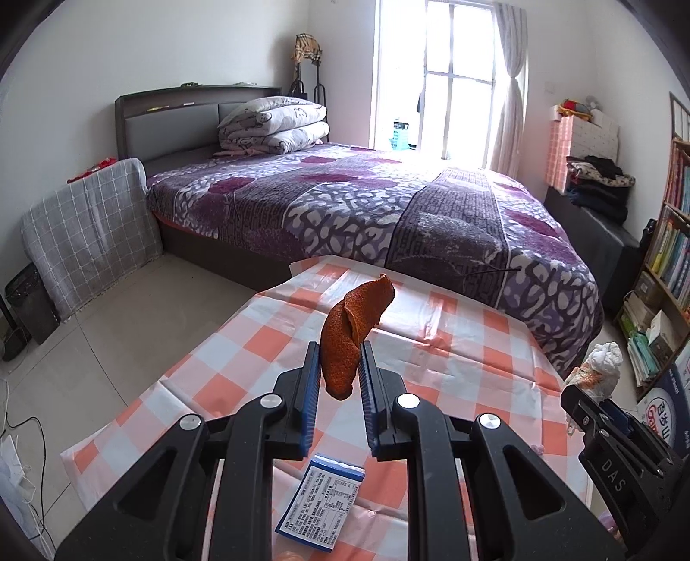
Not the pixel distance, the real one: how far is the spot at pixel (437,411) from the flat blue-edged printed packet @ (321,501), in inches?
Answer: 8.2 inches
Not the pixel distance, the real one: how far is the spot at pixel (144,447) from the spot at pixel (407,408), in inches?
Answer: 13.1 inches
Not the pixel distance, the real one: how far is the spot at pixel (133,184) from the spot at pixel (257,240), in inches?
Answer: 29.8 inches
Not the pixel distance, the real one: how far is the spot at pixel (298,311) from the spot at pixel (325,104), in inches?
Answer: 103.2 inches
